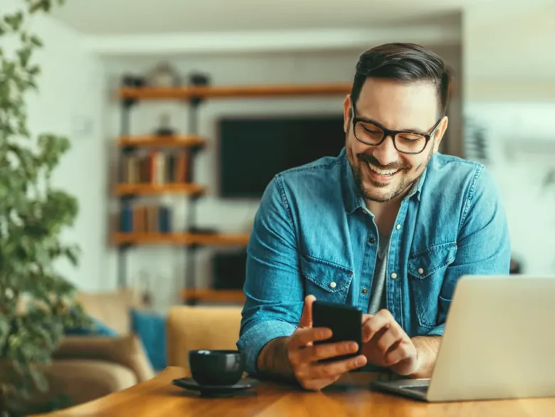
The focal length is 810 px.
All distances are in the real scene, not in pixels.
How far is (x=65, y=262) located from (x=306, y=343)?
491 centimetres

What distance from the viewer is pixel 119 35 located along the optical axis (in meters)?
6.19

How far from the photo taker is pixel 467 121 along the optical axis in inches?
215

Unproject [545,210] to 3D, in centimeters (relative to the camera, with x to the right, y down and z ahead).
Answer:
(175, 1, 532)

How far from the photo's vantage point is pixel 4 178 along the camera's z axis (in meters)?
2.93

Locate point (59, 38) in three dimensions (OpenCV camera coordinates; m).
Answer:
(-1.56, -1.22, 5.79)

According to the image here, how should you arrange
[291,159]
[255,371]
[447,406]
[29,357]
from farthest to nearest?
[291,159]
[29,357]
[255,371]
[447,406]

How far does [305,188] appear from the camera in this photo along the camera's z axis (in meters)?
1.61

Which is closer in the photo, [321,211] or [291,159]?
[321,211]

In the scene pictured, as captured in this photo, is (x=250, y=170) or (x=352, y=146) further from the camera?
(x=250, y=170)

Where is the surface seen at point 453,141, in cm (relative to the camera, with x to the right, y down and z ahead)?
(134, -51, 617)

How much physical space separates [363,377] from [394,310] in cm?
24

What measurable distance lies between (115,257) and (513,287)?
5.88m

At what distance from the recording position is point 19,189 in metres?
3.01

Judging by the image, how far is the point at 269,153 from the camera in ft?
20.8

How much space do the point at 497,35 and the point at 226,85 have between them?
7.20ft

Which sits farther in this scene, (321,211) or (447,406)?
(321,211)

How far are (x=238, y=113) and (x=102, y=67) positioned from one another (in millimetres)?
1195

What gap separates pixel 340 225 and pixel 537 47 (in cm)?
425

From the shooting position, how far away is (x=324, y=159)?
1704mm

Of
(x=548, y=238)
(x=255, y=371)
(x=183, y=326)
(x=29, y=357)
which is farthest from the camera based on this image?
(x=548, y=238)

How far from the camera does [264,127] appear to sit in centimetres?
636

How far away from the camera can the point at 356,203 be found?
1.61 metres
